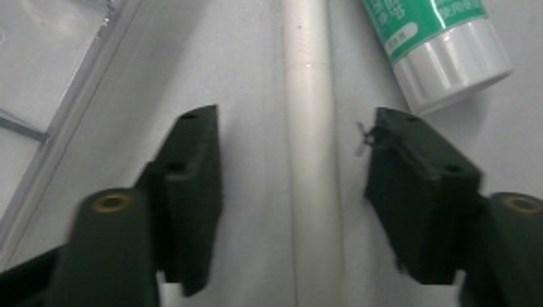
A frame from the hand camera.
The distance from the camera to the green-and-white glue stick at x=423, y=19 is 95mm.
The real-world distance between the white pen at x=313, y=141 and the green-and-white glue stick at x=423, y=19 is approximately 38mm.
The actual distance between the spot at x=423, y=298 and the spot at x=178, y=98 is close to 87mm.
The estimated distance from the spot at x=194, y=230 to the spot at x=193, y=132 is 23mm.
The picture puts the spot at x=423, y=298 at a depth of 106mm.
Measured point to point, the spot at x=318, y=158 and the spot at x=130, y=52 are 62mm apart.
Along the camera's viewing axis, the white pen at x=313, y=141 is 103mm out.
